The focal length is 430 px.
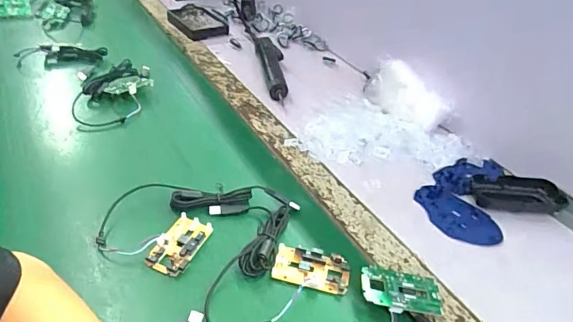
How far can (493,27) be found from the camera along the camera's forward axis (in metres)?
1.038

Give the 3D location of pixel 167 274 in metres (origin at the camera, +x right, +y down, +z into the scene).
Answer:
(-0.128, 0.122, 0.443)

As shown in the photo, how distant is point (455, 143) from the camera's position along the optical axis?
2.302ft

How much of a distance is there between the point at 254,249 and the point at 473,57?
2.749 ft

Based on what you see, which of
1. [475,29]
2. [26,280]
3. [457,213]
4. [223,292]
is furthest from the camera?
[475,29]

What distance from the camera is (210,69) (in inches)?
33.16

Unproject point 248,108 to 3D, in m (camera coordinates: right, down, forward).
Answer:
(-0.066, -0.090, 0.732)

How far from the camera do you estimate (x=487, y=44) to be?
1062mm

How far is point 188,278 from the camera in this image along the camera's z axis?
0.445 metres

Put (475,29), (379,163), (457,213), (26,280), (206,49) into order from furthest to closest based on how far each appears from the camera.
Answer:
(475,29), (206,49), (379,163), (457,213), (26,280)

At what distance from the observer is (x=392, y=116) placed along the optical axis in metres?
0.734

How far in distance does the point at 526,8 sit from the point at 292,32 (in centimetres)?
48.5

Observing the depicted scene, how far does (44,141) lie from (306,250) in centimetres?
69.2

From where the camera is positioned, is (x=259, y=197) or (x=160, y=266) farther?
(x=259, y=197)

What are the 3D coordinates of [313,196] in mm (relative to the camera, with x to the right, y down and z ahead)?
(34, 47, 568)

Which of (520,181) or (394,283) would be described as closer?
(394,283)

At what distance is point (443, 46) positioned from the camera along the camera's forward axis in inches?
43.49

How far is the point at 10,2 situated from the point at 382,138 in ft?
3.198

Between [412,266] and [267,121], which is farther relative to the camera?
[267,121]

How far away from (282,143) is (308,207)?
0.453ft

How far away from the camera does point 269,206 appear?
53.0 cm

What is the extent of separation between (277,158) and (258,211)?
0.121m

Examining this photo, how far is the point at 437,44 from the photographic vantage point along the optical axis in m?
1.112
